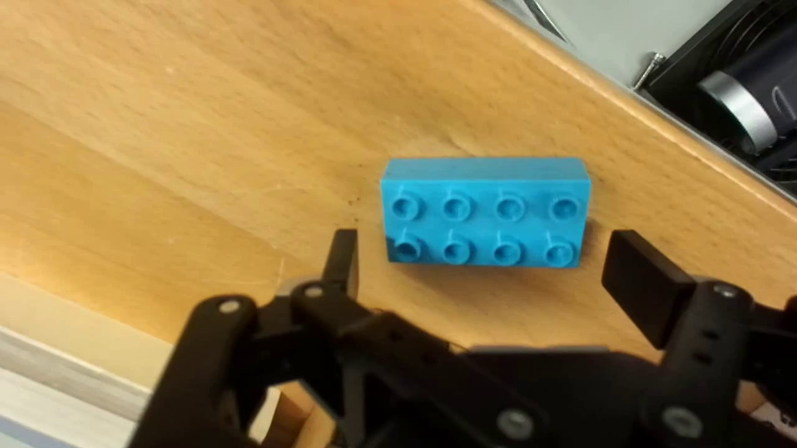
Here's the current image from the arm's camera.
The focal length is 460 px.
The distance from the camera to the block @ (485, 212) comes out to 6.1 in.
The width of the block @ (485, 212) is 1.5 in.
Measured along its longest side, the block @ (485, 212) is about 2.7 in.
